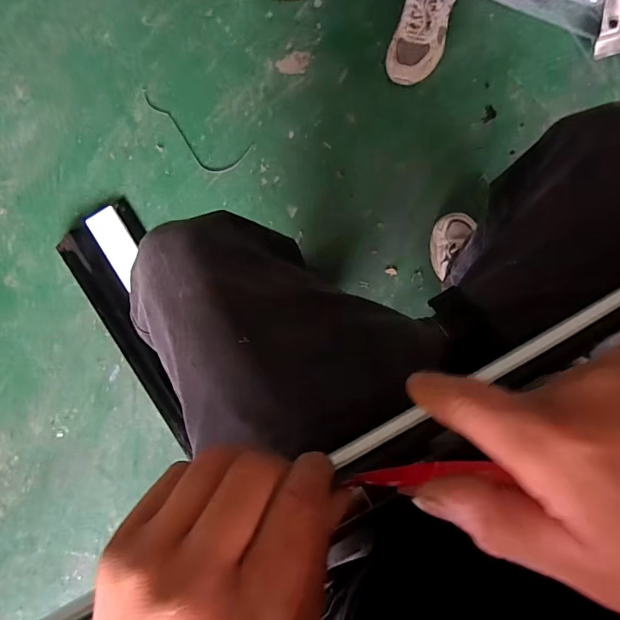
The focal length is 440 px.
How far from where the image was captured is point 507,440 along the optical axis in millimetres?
156

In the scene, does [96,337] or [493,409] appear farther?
[96,337]

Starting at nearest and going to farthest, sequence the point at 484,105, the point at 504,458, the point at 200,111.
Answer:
the point at 504,458, the point at 484,105, the point at 200,111

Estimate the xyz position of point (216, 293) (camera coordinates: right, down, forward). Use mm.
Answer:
(-83, -15, 394)

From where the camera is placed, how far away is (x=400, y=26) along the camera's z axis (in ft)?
2.919

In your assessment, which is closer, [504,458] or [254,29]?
[504,458]

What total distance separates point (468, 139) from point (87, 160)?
894 mm

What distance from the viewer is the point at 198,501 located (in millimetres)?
183

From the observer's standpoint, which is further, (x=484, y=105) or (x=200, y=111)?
(x=200, y=111)

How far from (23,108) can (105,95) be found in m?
0.218

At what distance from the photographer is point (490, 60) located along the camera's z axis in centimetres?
92.3

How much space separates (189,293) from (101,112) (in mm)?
907

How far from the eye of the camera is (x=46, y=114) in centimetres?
108.9

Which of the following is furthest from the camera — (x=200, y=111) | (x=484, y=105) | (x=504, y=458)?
(x=200, y=111)

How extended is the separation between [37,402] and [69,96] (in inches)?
30.26

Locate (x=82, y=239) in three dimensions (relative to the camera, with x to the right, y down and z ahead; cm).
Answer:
(-53.9, -16.6, 104.9)

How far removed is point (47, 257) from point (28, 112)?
358 mm

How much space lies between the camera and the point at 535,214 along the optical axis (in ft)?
1.436

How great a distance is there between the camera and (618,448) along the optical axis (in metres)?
0.131

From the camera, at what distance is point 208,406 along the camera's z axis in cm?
40.4

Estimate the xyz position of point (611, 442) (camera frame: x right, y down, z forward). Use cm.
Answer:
(9.0, 3.9, 13.2)

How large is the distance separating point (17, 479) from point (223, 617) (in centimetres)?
130.4

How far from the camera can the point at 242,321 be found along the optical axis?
395 millimetres
